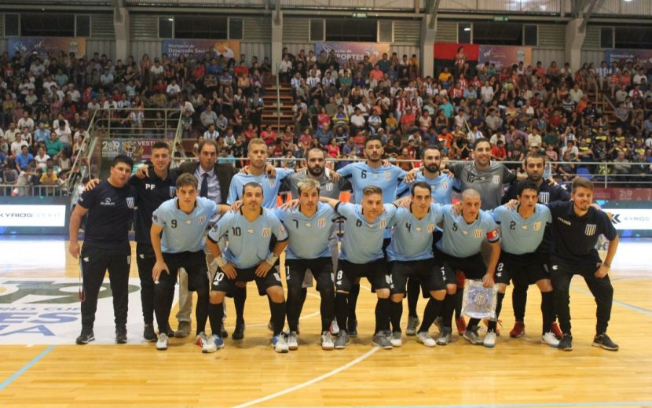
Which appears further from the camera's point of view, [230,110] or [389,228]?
[230,110]

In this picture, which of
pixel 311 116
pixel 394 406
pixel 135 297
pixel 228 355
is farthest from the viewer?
pixel 311 116

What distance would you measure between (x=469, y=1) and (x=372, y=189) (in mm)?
21591

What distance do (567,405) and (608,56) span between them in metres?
25.3

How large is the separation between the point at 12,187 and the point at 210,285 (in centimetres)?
1192

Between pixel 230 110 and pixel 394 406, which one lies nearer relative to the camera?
pixel 394 406

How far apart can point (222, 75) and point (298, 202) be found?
17.9 metres

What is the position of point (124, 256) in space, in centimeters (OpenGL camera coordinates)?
(-206, -54, -681)

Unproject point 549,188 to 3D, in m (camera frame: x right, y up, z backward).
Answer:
(2.41, 0.17, -7.18)

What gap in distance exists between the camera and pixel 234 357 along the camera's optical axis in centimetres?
627

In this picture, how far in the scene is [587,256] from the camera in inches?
268

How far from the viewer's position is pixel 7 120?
21.4m

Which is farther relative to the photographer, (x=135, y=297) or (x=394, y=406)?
(x=135, y=297)

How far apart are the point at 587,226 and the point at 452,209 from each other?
4.48 ft

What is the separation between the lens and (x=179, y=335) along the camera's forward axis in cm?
702

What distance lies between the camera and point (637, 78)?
25453mm

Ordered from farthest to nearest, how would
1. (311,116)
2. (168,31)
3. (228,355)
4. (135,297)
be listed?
(168,31), (311,116), (135,297), (228,355)

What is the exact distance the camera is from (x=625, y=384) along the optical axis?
18.0 feet

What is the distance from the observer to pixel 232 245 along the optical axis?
655cm

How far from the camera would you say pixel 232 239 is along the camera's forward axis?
6508 mm

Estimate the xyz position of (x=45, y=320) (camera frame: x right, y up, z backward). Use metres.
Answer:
(-3.19, -1.32, -7.59)

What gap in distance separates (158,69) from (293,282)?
18470mm

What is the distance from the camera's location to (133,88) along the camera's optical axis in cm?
2236
